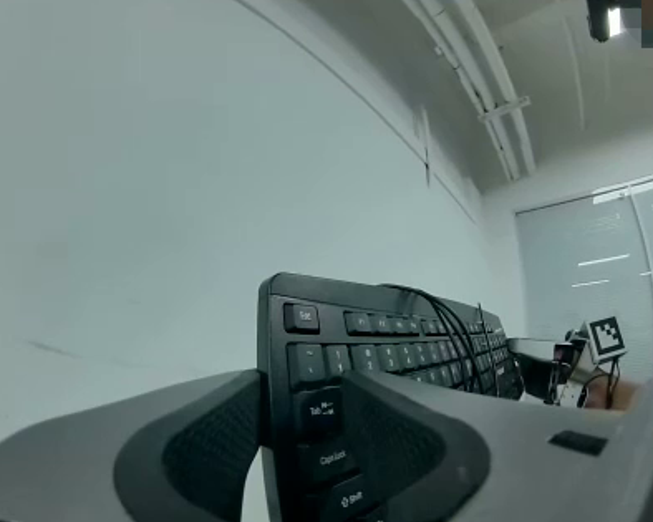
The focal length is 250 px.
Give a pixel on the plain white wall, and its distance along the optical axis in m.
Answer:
[106, 148], 0.348 m

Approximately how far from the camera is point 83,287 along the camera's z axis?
1.031 ft

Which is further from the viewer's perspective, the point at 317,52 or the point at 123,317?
the point at 317,52

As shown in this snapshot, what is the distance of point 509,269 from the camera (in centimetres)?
203.5

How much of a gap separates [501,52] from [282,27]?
2467 mm

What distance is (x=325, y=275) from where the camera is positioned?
69.9cm

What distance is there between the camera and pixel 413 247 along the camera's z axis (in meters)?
1.088

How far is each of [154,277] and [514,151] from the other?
2.786 meters

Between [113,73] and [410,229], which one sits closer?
[113,73]

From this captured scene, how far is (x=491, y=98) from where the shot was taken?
1399mm

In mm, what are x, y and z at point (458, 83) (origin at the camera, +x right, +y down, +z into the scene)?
(1370, -1762, 2037)

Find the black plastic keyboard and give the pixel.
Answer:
[340, 466]

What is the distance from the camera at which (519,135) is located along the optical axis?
1.638 m

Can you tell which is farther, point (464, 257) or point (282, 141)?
point (464, 257)

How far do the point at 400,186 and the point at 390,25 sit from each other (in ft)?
5.326

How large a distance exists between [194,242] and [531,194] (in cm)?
285.4

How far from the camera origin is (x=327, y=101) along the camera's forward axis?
0.822 m

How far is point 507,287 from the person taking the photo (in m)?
1.998

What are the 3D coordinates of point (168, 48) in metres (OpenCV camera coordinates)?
(-0.391, -0.530, 0.428)
